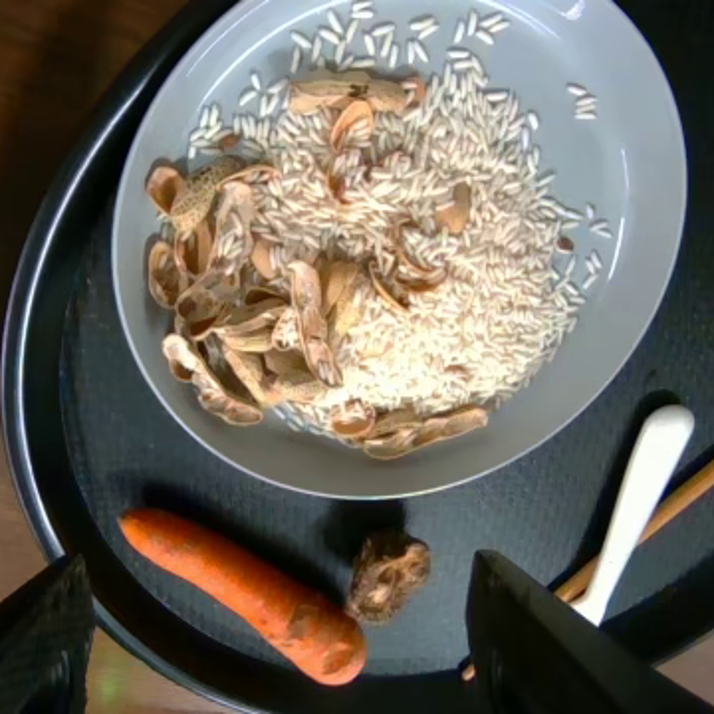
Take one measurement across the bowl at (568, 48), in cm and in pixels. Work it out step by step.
True size ≈ 18.5 cm
Opposite edges: (114, 249), (677, 249)
Apparent size = 677 − 114 = 563 px
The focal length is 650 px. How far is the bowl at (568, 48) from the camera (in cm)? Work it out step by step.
Depth = focal length × true size / apparent size = 650 × 18.5 / 563 = 21.4 cm
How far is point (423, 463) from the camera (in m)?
0.256
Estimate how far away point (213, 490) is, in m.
0.268
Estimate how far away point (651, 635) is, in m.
0.323
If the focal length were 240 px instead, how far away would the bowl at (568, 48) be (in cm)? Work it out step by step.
Depth = focal length × true size / apparent size = 240 × 18.5 / 563 = 7.9 cm
